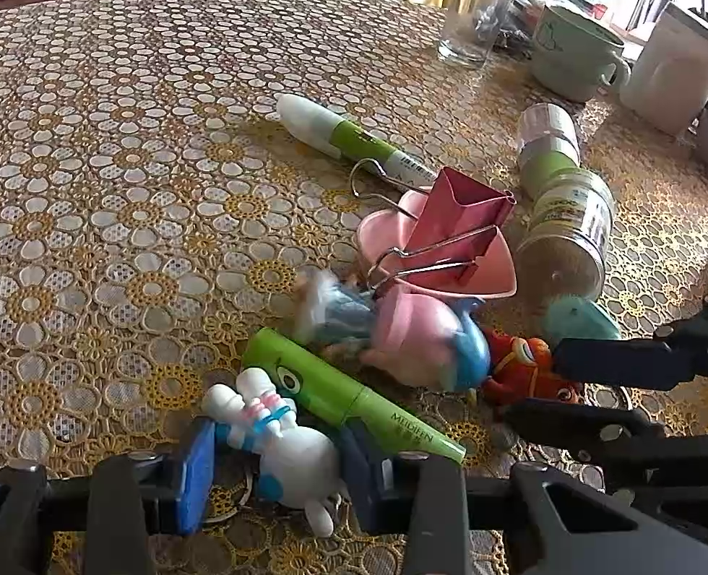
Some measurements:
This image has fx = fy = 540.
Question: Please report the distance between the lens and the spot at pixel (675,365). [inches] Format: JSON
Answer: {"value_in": 6.7}

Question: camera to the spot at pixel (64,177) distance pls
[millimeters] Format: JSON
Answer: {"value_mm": 231}

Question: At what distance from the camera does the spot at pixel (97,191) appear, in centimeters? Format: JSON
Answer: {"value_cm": 23.0}

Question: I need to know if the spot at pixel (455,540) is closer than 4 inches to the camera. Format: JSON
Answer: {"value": true}

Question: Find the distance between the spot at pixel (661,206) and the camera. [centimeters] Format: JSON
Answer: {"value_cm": 37.9}

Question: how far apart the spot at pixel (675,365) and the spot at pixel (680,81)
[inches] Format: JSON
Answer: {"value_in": 17.9}

